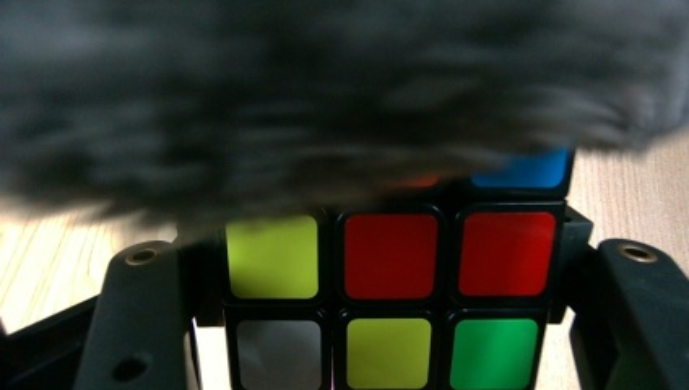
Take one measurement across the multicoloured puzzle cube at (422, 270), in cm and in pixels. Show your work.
True span ~ 6.2 cm
Endpoints: (225, 270), (554, 270)
Span in pixels = 554 - 225 = 329 px
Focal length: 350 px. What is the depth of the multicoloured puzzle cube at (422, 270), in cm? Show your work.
Distance = focal length * true span / span in pixels = 350 * 6.2 / 329 = 6.6 cm
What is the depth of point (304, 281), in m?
0.07
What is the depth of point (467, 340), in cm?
6.9
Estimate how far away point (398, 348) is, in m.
0.07
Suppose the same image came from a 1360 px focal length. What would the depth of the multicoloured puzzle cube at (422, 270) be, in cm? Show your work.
Distance = focal length * true span / span in pixels = 1360 * 6.2 / 329 = 25.6 cm
